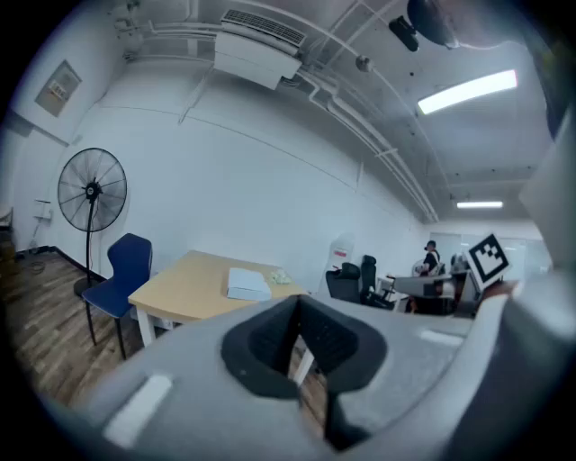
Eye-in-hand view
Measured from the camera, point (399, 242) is 267 cm away.
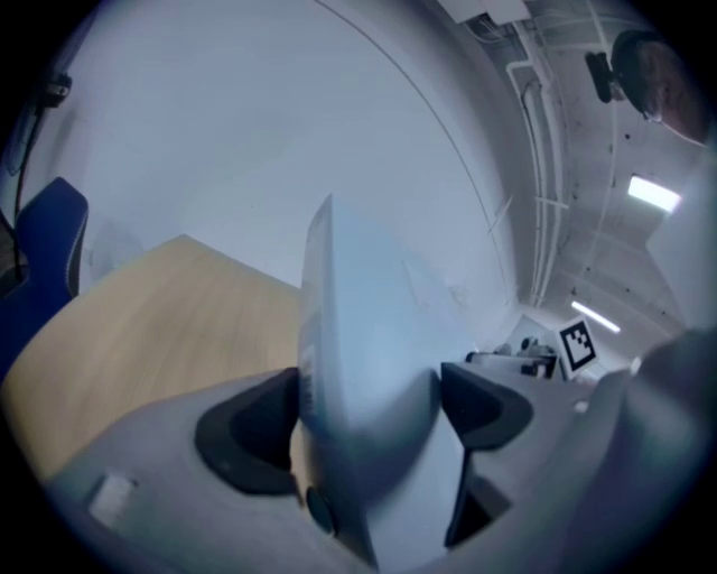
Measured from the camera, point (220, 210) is 53 cm away.
